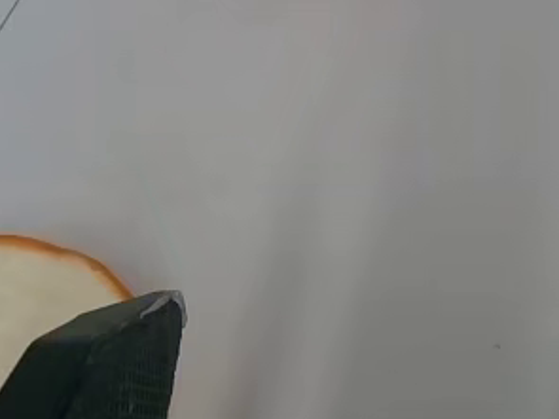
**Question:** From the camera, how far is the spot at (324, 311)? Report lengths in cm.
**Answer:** 19.7 cm

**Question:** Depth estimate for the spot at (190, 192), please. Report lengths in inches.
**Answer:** 9.1 in

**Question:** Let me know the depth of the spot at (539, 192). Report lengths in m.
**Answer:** 0.192 m

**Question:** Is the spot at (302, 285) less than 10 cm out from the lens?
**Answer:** no

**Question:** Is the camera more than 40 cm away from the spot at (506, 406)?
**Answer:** no

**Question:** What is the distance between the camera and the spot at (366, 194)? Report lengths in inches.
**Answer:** 8.3 in

